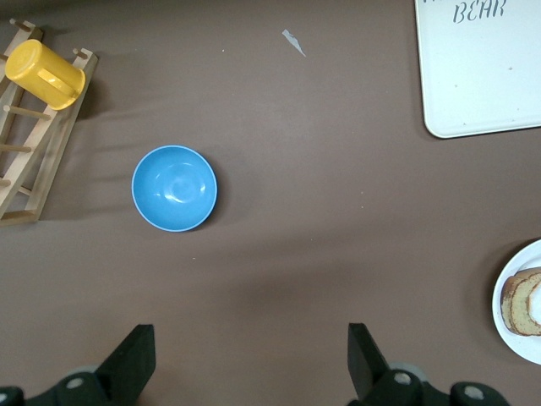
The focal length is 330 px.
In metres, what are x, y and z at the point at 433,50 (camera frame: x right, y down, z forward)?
(0.259, -0.254, 0.526)

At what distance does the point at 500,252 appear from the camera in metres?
0.554

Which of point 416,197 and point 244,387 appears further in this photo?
point 244,387

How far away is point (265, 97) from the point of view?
1.781 feet

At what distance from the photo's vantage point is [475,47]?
523 mm

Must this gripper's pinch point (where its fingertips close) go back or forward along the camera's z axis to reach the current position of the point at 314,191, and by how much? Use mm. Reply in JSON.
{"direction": "forward", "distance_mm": 390}

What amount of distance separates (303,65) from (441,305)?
1.552 ft

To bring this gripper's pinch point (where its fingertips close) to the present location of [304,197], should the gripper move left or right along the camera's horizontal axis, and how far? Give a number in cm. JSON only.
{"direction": "right", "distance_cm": 6.4}

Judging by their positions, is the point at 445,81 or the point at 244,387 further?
the point at 244,387

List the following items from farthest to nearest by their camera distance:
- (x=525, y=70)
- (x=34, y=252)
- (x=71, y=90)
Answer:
(x=34, y=252) > (x=525, y=70) > (x=71, y=90)

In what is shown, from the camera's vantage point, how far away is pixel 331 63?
534 mm

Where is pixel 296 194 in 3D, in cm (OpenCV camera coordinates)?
(3.9, -2.0, 55.6)

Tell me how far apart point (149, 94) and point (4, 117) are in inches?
9.49

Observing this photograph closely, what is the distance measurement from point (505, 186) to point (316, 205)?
31.6 centimetres

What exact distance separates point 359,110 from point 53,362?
0.711 metres

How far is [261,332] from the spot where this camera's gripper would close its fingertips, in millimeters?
447

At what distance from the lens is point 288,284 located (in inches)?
22.47

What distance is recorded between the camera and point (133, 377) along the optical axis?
0.128m

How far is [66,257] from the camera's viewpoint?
58.1 centimetres

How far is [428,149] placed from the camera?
541mm

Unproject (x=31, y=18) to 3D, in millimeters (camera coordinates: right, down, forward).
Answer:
(-404, -315, 544)

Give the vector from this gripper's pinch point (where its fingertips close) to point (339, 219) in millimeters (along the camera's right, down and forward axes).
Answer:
(123, -41, 393)

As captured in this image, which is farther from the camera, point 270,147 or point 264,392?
point 264,392

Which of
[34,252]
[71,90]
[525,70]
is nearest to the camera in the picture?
[71,90]

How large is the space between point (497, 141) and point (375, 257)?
10.87 inches

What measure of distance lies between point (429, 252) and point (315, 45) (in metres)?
0.396

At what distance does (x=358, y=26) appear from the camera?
0.528 meters
